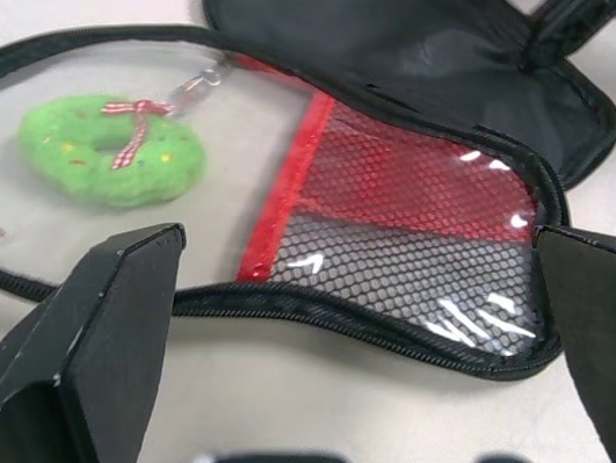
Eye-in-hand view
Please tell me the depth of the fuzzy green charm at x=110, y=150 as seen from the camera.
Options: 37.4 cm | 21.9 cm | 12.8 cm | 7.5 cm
21.9 cm
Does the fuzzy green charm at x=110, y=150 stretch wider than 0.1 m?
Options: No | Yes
No
